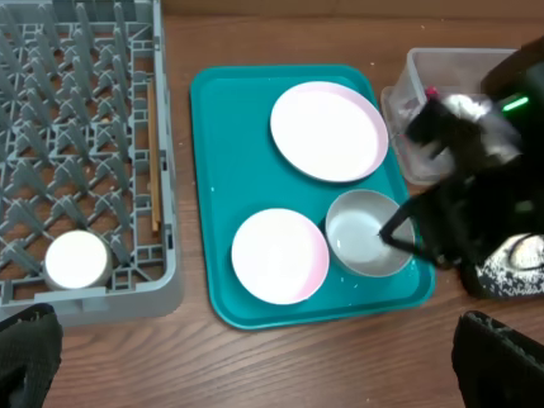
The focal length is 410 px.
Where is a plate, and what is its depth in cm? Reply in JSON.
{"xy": [329, 129], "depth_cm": 65.3}
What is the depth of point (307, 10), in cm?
77.6
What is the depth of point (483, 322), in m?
0.085
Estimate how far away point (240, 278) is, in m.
0.481
